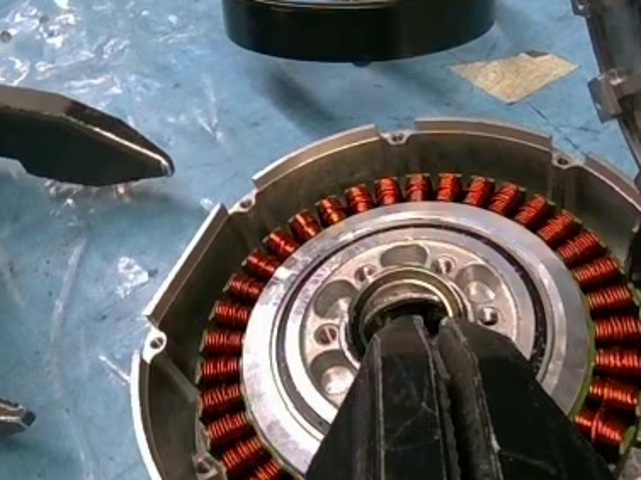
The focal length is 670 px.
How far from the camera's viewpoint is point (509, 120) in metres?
0.184

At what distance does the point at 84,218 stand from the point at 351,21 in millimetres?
96

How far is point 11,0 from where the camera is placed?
317mm

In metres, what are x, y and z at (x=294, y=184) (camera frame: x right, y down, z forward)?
(-0.005, -0.011, 0.138)

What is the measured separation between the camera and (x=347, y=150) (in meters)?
0.136

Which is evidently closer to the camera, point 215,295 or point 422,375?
point 422,375

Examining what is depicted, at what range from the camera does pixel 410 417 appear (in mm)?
69

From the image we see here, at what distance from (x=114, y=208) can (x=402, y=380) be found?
0.146m

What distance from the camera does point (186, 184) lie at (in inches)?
7.87

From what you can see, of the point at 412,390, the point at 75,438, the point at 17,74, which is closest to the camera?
the point at 412,390

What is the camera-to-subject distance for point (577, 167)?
12.4cm

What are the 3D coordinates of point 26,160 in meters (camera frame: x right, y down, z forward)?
(-0.084, -0.022, 0.196)

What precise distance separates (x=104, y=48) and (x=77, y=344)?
140 millimetres

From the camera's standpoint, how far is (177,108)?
0.226 metres

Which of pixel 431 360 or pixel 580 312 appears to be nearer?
pixel 431 360

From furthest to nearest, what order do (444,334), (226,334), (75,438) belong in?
1. (75,438)
2. (226,334)
3. (444,334)

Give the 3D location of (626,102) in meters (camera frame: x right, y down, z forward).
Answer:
(0.049, -0.022, 0.107)

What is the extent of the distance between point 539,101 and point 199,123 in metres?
0.104

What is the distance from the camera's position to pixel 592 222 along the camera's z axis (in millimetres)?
126

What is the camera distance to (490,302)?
0.114 metres

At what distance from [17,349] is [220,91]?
104 mm

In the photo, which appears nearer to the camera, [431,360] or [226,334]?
[431,360]

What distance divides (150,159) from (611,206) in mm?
118
